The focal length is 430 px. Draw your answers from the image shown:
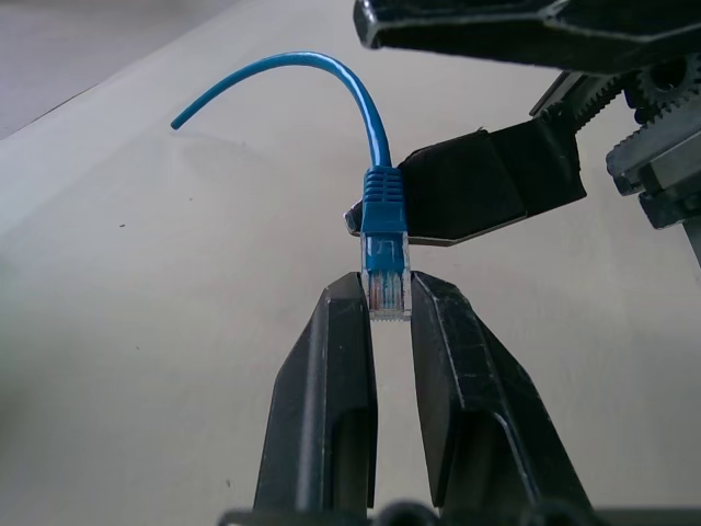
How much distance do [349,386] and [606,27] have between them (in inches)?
2.53

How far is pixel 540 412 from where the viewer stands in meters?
0.06

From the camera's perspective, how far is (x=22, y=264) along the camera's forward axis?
7.14 inches

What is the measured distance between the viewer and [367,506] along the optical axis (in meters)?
0.07

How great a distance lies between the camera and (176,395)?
0.15 m

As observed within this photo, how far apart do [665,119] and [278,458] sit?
11.4cm

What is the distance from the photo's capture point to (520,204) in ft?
0.40

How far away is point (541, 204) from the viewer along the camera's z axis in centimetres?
12.4

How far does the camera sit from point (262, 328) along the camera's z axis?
17.8 cm

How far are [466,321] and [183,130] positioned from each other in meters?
0.24

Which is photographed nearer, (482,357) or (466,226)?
(482,357)

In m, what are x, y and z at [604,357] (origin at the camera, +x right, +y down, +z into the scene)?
(0.112, 0.041, 0.189)

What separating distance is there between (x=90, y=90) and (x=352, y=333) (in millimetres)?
292

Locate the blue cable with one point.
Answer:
[383,209]

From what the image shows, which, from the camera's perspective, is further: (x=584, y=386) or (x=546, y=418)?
(x=584, y=386)

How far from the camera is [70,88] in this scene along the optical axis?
27.3cm

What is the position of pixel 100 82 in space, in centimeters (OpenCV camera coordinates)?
(-16.7, -12.2, 28.4)

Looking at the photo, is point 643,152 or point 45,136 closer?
point 643,152
